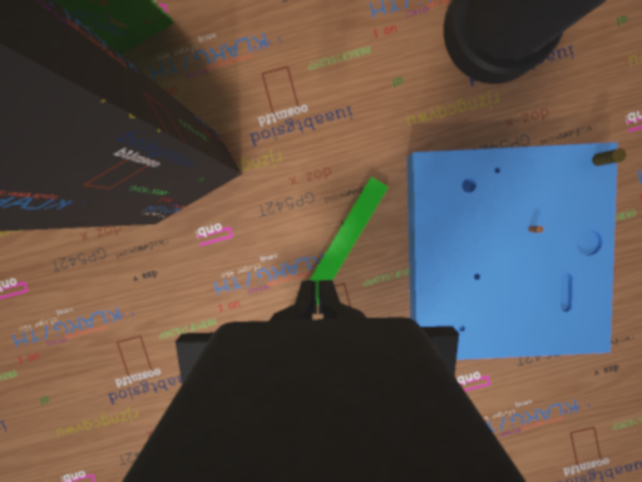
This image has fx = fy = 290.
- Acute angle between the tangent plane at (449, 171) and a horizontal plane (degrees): 0°
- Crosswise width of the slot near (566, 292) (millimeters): 9 millimetres
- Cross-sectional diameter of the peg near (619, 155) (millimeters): 10 millimetres
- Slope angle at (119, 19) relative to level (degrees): 64°
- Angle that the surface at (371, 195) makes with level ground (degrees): 1°
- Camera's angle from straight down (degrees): 5°
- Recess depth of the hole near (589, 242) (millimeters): 4 millimetres
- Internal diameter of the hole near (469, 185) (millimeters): 12 millimetres
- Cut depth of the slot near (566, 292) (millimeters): 4 millimetres
